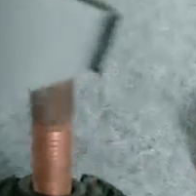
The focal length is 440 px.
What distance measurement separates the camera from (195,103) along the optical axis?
0.971 feet

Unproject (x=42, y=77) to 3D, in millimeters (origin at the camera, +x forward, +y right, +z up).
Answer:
(68, -9, 3)

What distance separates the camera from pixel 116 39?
1.036ft

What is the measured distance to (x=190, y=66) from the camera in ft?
1.053

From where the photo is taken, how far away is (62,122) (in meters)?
0.103

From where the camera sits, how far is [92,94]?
27.2 cm

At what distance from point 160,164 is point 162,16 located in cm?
14.4

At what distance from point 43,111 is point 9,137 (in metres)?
0.138

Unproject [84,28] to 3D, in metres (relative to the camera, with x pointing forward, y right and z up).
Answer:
(0.077, -0.002, 0.012)

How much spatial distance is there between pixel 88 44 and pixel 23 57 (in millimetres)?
20

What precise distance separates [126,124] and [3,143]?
0.076 meters

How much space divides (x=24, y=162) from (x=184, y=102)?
120mm

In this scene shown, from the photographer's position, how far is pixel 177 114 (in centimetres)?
28.4

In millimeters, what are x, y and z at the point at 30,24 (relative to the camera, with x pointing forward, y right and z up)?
(62, -10, 10)

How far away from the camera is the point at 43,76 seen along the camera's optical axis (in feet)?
0.223

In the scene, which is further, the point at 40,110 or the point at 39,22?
the point at 40,110

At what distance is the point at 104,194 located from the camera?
11.6 centimetres

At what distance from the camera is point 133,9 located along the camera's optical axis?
347mm
